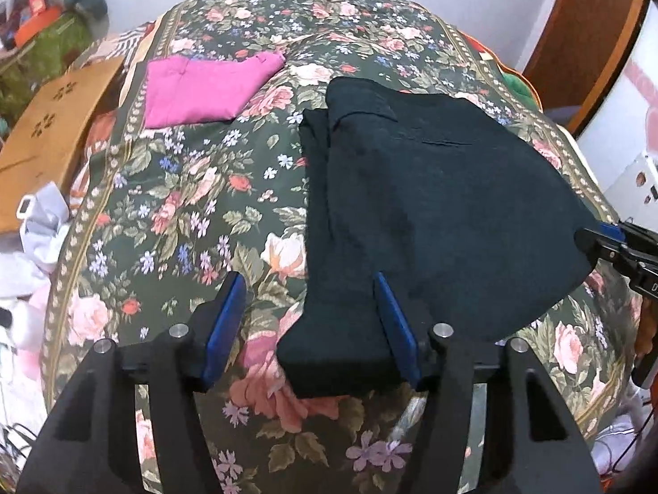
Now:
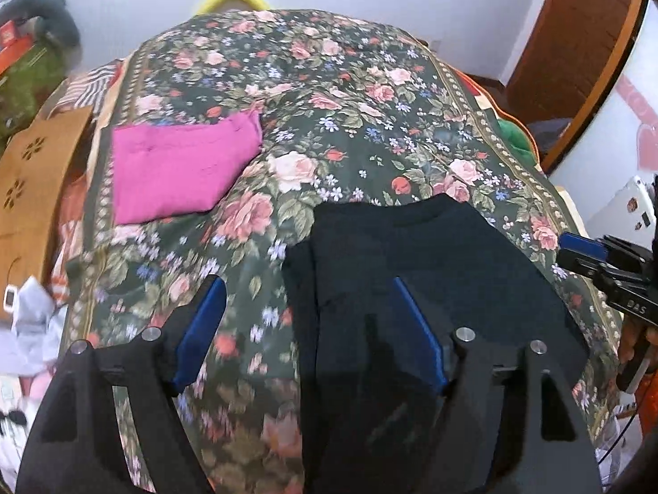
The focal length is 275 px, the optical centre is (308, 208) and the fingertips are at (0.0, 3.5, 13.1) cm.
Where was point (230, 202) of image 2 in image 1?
[255, 96]
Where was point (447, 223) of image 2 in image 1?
[447, 109]
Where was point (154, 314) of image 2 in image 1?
[170, 194]
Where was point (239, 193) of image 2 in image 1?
[264, 90]
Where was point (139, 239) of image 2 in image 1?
[166, 134]
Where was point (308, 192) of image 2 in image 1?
[324, 87]
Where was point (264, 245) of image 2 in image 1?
[283, 115]
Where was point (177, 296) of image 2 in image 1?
[196, 170]
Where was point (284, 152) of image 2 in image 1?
[304, 63]
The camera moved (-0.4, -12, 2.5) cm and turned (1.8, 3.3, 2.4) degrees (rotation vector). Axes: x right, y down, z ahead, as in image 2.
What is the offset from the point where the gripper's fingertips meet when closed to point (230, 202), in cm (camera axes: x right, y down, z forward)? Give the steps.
Match in image 1: (255, 96)
Lens distortion: too large to triangulate
Depth by eye ≈ 29.7 cm
Right of the camera ≈ -8.7 cm
Down from the camera ≈ -0.6 cm
Offset = (right, down, depth) − fingertips = (-8.7, -0.6, 29.7) − (0.0, 3.5, 13.1) = (-8.7, -4.1, 16.6) cm
Would the fingertips close on that exact spot? no
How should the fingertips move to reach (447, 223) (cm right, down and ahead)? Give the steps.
Match in image 1: (447, 109)
Lens distortion: too large to triangulate
Depth by eye ≈ 24.5 cm
Right of the camera ≈ 13.7 cm
Down from the camera ≈ 1.5 cm
Offset = (right, down, depth) − fingertips = (13.7, 1.5, 24.5) − (0.0, 3.5, 13.1) = (13.7, -2.0, 11.4) cm
Would the fingertips close on that exact spot? no
